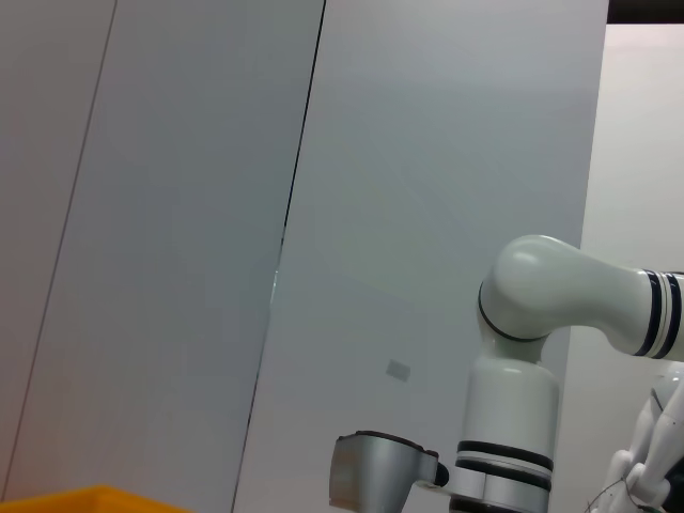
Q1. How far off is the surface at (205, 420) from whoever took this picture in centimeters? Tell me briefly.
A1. The surface at (205, 420) sits 78.8 cm from the camera.

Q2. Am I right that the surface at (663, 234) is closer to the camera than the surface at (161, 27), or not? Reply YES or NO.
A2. NO

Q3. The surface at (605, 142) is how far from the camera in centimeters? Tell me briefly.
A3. The z-distance from the camera to the surface at (605, 142) is 263.7 cm.

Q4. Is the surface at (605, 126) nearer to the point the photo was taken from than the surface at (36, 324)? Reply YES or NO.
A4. NO

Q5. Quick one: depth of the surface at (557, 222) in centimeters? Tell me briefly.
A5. The depth of the surface at (557, 222) is 82.2 cm.

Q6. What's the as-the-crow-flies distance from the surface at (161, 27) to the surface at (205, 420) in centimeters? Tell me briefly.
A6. The distance from the surface at (161, 27) to the surface at (205, 420) is 44.7 cm.

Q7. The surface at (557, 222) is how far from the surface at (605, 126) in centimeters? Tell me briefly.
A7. Measured point to point, the surface at (605, 126) and the surface at (557, 222) are 206.0 cm apart.

